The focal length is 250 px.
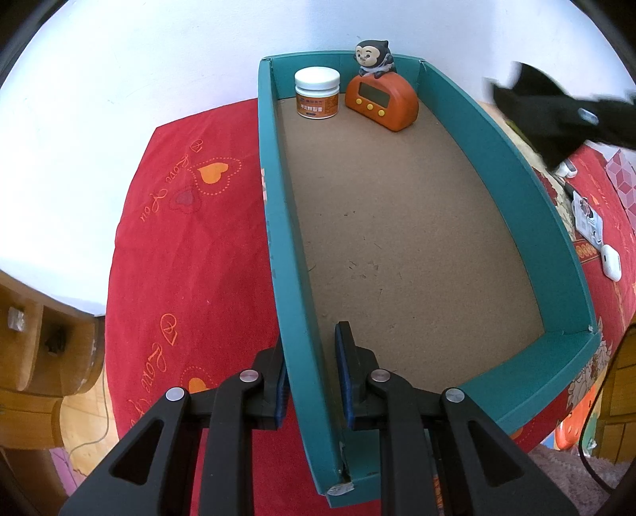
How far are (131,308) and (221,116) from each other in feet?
0.70

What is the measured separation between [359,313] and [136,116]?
0.33m

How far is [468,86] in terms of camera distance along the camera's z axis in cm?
23.5

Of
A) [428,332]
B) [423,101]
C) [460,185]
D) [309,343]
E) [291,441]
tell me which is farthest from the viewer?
[423,101]

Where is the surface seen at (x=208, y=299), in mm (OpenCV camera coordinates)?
(-70, 21, 144)

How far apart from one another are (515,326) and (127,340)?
28.1 centimetres

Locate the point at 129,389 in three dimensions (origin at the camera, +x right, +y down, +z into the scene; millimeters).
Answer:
(-135, 88, 118)

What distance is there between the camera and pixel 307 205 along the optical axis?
0.538 feet

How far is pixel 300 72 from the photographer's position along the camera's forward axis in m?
0.17

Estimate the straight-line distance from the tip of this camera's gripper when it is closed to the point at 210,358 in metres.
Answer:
0.07

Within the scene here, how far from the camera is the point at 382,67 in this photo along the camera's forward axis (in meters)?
0.15

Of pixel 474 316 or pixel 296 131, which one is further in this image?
pixel 296 131

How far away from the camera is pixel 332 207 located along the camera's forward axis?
6.43 inches

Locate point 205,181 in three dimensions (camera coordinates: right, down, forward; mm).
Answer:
(-95, -71, 180)

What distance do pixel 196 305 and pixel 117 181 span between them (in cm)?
27.3

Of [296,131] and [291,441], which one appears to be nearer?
[291,441]

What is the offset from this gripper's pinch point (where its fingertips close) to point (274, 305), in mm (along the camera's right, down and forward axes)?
(-26, -12, 12)

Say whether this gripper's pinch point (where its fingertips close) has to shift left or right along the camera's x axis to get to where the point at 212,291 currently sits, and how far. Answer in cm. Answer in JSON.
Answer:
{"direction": "left", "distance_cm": 6.8}

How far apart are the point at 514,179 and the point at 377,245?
4.97 inches

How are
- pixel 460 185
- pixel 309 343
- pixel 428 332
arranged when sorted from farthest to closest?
1. pixel 460 185
2. pixel 428 332
3. pixel 309 343

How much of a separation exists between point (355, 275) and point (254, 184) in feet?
0.34

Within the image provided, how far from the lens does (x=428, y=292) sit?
0.461 ft

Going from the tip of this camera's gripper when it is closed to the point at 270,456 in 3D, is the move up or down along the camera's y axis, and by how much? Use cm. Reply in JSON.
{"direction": "down", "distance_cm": 7.3}

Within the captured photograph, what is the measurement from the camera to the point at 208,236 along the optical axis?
161mm

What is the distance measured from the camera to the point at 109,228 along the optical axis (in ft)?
0.58

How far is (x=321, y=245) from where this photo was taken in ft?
0.50
